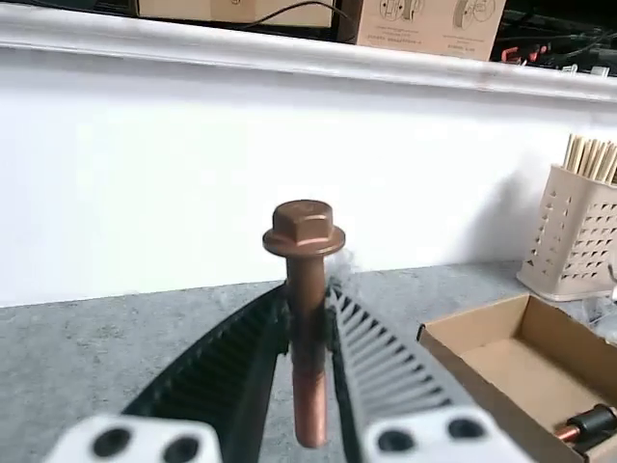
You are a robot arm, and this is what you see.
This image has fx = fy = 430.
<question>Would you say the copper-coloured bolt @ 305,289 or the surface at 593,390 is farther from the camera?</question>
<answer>the surface at 593,390</answer>
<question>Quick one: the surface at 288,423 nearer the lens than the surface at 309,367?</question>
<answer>no</answer>
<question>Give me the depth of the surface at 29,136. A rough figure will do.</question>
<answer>44 centimeters</answer>
